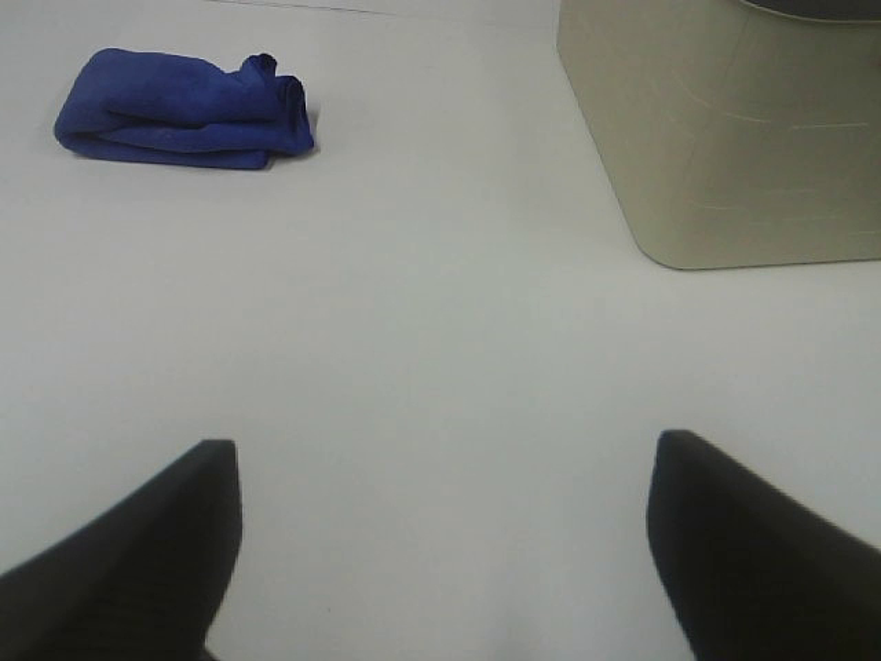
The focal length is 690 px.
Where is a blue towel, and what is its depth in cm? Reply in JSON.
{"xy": [135, 106], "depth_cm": 49.9}
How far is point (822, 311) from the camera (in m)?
0.441
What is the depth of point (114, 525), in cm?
8.8
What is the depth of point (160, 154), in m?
0.512
